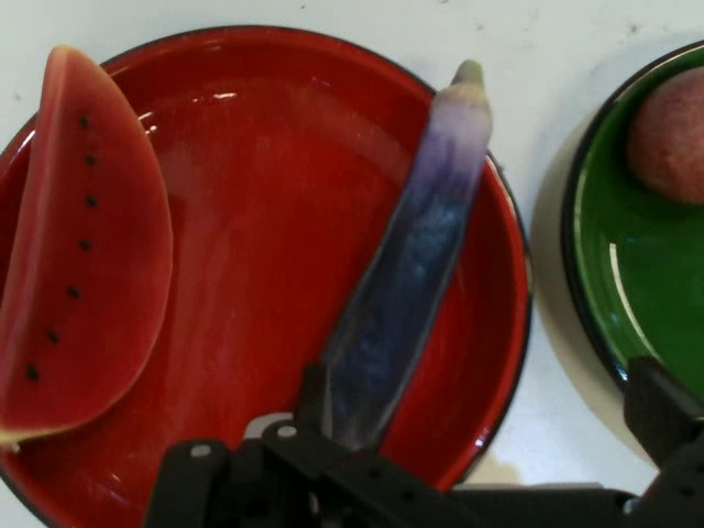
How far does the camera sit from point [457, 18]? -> Its depth is about 36.7 cm.
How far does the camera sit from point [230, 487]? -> Its depth is about 11.8 cm.
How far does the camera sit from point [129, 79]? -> Its depth is about 31.6 cm.
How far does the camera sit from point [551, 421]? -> Its depth is about 29.9 cm.
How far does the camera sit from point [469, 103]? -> Its depth is about 28.1 cm.
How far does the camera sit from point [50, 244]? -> Its depth is about 24.6 cm.
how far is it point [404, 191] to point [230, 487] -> Close to 17.9 cm.
